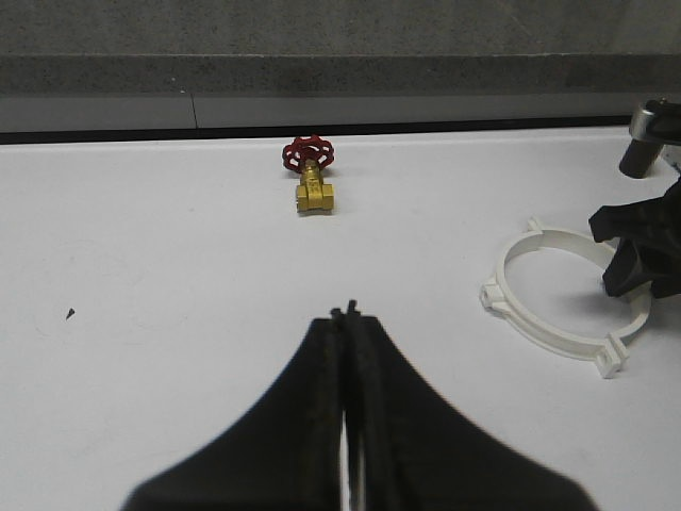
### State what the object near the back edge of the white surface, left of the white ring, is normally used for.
Controlling fluid flow

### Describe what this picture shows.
A white surface holds a brass valve with a red handwheel near the back and a white ring on the right, with a black gripper part reaching over the ring and a blurry dark shape in the foreground.

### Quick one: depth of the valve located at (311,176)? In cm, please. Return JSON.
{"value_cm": 50.3}

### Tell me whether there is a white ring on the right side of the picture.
Yes, there is a white ring on the right side.

